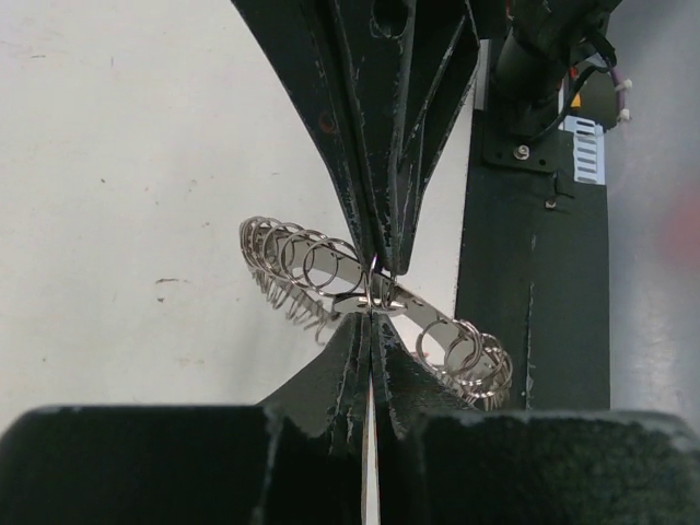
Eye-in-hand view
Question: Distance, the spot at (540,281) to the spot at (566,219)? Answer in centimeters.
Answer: Looks like 6.4 centimeters.

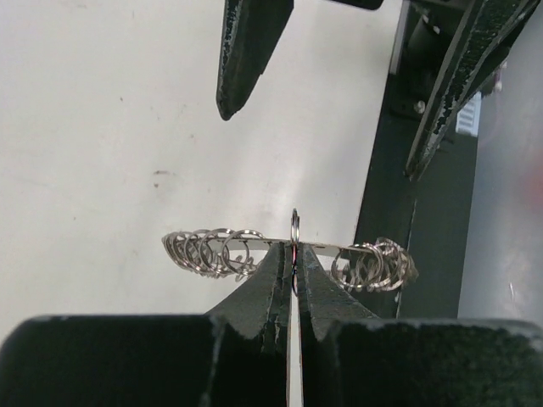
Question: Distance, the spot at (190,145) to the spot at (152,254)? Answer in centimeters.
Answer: Looks like 12.4 centimeters.

